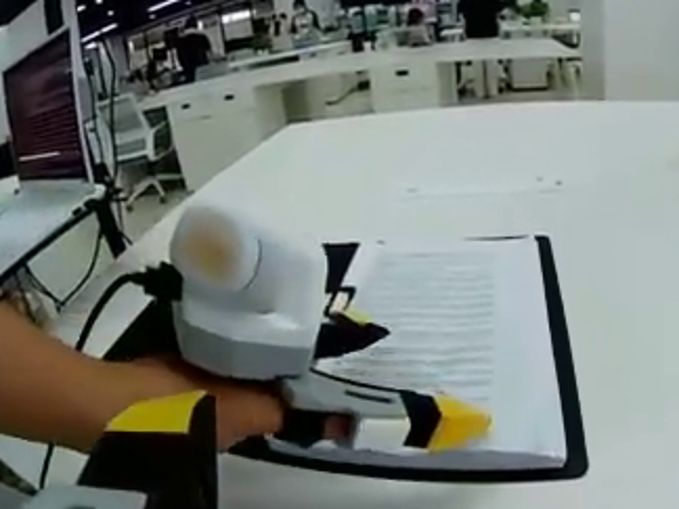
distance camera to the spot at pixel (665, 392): 256 millimetres.
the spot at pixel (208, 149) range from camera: 2864 millimetres.
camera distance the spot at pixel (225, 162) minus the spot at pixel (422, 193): 2198 millimetres.
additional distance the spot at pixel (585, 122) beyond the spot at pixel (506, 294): 454 millimetres.
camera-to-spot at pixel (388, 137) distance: 984 millimetres.
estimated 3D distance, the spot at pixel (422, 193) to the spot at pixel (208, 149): 2494 millimetres.
